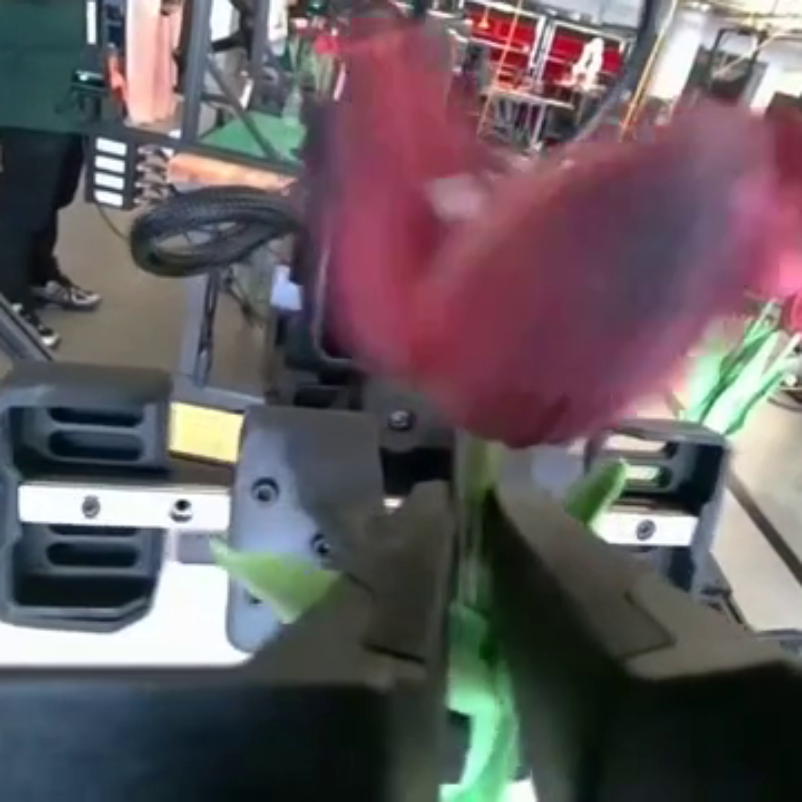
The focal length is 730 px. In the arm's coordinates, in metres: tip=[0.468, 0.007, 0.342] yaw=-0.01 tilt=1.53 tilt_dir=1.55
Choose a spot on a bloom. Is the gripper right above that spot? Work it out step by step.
Bloom: pixel (569, 246)
Where the gripper would land: (454, 518)
Error right in the picture ≈ 0.002 m
Error up in the picture ≈ -0.007 m (measured parallel to the ground, though from here the point appears above the landing spot)
Picture right, in the arm's axes = (cos(yaw), sin(yaw)) = (cos(-0.01), sin(-0.01)) = (1.000, -0.010)
Picture up, in the arm's axes = (-sin(yaw), cos(yaw)) = (0.010, 1.000)
Move = error right * picture right + error up * picture up = 0.002 * (1.000, -0.010) + (-0.007) * (0.010, 1.000) = (0.002, -0.007) m
New position = tip + move = (0.468, 0.007) + (0.002, -0.007) = (0.470, 0.000) m
Distance to move = sqrt(0.002^2 + (-0.007)^2) = 0.007 m
Lined up (within 0.02 m)? 0.007 < 0.02, so yes
